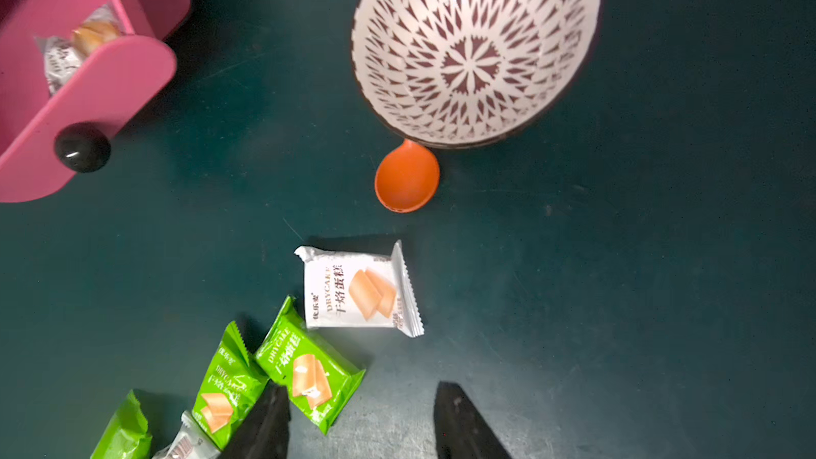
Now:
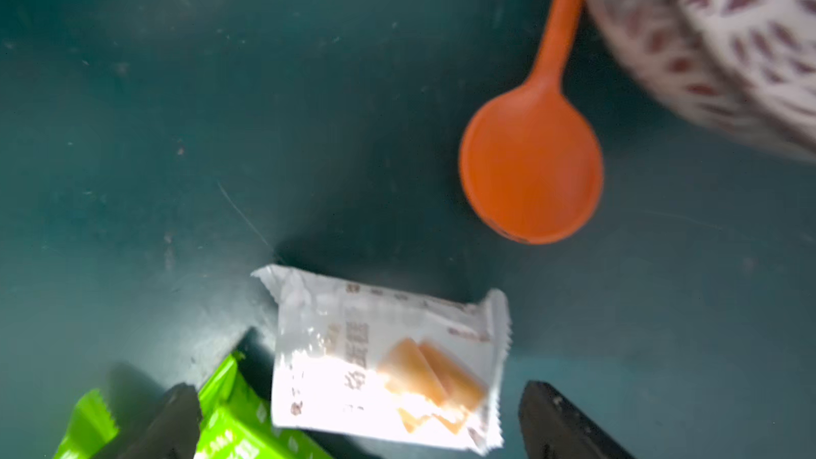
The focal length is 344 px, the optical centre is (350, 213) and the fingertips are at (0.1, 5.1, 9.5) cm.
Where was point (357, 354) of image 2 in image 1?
[339, 282]
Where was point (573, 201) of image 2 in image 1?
[424, 189]
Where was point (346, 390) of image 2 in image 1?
[336, 303]
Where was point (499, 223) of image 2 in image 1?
[390, 206]
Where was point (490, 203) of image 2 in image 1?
[387, 198]
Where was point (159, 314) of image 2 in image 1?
[259, 284]
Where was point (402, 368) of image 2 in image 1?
[359, 286]
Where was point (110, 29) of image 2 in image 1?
[240, 160]
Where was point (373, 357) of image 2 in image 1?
[346, 283]
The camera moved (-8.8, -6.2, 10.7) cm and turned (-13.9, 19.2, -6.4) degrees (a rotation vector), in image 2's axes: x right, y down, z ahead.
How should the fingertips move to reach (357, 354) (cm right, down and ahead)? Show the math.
Match in image 1: (339, 282)
Lens distortion: small
Without the rotation = (339, 282) rotated by (13.9, -19.2, 6.4) degrees = (215, 190)
Disparity in y = 190 − 354 = -164 px
Pixels from centre = 190 − 213 = -23 px
Depth = (focal length × move down − pixels from centre × move ahead) ÷ disparity = (344 × (-6.2) − (-23) × 10.7) ÷ (-164) = (-2132.8 − (-246.1)) ÷ (-164) = -1886.7 ÷ (-164) = 11.5 cm
Right of the camera ≈ 0.2 cm
Down from the camera ≈ 4.4 cm
Offset = (right, down, depth) − fingertips = (0.2, 4.4, 11.5) − (0.1, 5.1, 9.5) = (0.1, -0.7, 2.0) cm
Would the fingertips close on that exact spot? no
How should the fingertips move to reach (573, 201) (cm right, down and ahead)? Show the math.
Match in image 1: (424, 189)
Lens distortion: small
Without the rotation = (424, 189) rotated by (13.9, -19.2, 6.4) degrees = (315, 105)
Disparity in x = 315 − 573 = -258 px
Pixels from centre = 315 − 350 = -35 px
Depth = (focal length × move right − pixels from centre × move ahead) ÷ disparity = (344 × (-8.8) − (-35) × 10.7) ÷ (-258) = (-3027.2 − (-374.5)) ÷ (-258) = -2652.7 ÷ (-258) = 10.3 cm
Right of the camera = (x − centre x) × depth ÷ focal length = (573 − 350) × 10.3 ÷ 344 = 6.7 cm
Down from the camera = (y − centre y) × depth ÷ focal length = (201 − 213) × 10.3 ÷ 344 = -0.4 cm
Offset = (right, down, depth) − fingertips = (6.7, -0.4, 10.3) − (0.1, 5.1, 9.5) = (6.6, -5.5, 0.8) cm
Would the fingertips close on that exact spot? no
